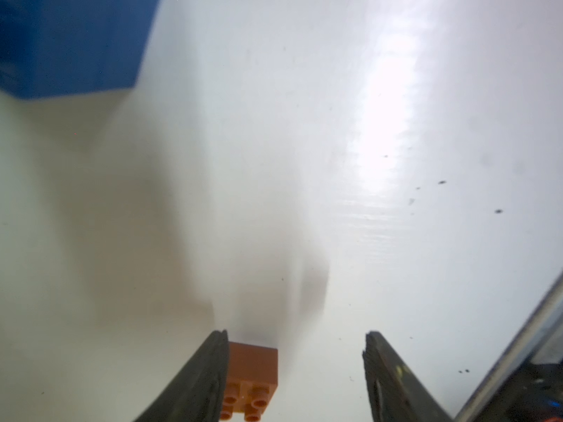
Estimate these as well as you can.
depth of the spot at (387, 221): 10 centimetres
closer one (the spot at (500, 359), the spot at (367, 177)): the spot at (367, 177)
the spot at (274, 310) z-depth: 13 centimetres
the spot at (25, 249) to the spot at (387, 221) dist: 15 centimetres
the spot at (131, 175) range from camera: 9 centimetres
